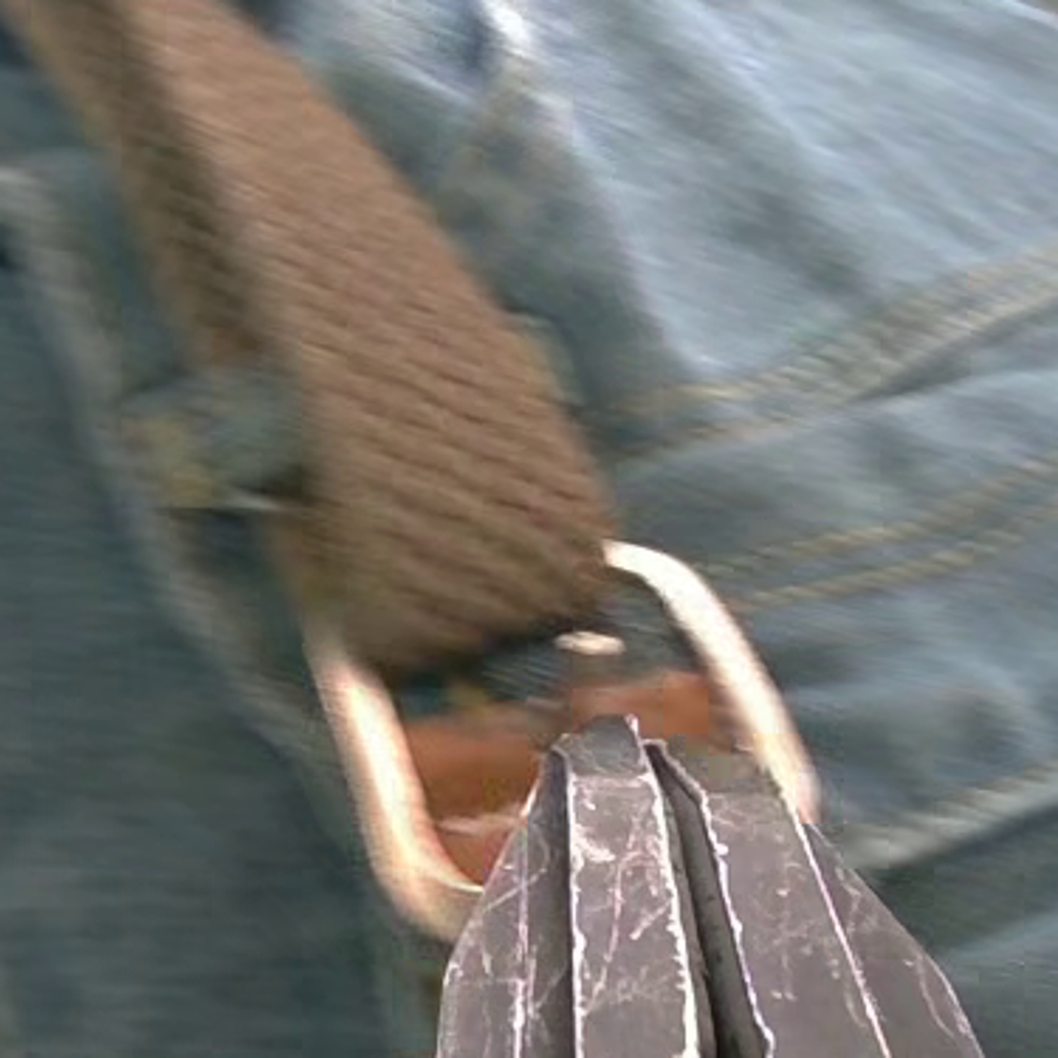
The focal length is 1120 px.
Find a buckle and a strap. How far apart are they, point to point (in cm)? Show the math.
Buckle: pixel (424, 884), depth: about 9.9 cm
Strap: pixel (455, 517), depth: about 11.6 cm
Gap across the image: about 3.5 cm
Depth gap = 11.6 - 9.9 = 1.7 cm
Total distance = sqrt(gap across the image^2 + depth gap^2) = sqrt(3.5^2 + 1.7^2) = 3.9 cm
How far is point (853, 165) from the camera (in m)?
0.197
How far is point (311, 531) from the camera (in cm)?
11.9
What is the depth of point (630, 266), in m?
0.161
